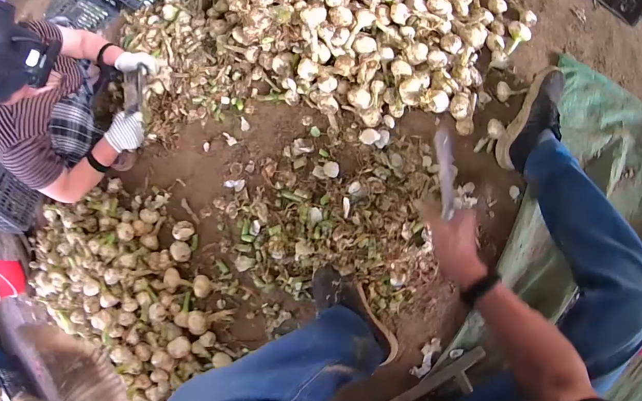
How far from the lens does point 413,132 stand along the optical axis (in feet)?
2.262

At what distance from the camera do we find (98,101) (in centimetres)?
97.1

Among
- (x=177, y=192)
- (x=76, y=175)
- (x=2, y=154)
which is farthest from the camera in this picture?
(x=177, y=192)

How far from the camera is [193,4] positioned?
77.9cm

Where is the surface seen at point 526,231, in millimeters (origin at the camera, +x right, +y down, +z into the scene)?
(455, 72, 589)

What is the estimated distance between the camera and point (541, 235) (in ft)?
1.931

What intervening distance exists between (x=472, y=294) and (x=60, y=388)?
0.507 m

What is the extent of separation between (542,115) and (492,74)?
0.166 metres

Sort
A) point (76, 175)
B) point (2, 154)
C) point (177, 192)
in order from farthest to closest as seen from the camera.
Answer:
point (177, 192) > point (76, 175) > point (2, 154)

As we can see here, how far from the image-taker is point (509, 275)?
58.8 centimetres

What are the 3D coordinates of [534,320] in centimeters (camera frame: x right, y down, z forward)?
(26.8, 14.8, 30.7)

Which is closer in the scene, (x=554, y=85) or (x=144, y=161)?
(x=554, y=85)

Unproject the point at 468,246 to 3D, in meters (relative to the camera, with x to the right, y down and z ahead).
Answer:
(0.216, 0.067, 0.425)

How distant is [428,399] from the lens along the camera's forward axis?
0.598 m

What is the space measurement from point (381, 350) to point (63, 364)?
1.756 feet

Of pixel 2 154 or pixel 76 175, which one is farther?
pixel 76 175

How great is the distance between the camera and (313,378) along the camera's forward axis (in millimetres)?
401

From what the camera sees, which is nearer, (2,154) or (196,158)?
(2,154)

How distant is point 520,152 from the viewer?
57.8 cm

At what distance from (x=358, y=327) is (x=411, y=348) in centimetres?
18.7

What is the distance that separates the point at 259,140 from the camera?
0.762 m

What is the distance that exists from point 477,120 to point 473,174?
122 millimetres

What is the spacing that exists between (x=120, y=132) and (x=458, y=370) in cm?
99.1
